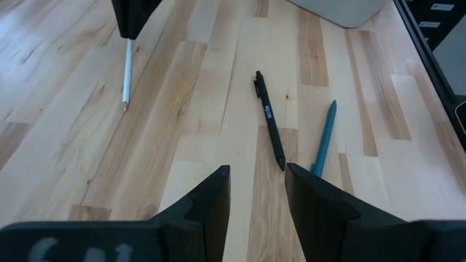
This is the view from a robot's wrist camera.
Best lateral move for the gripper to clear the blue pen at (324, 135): left.
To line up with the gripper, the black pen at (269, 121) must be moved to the left in this image.
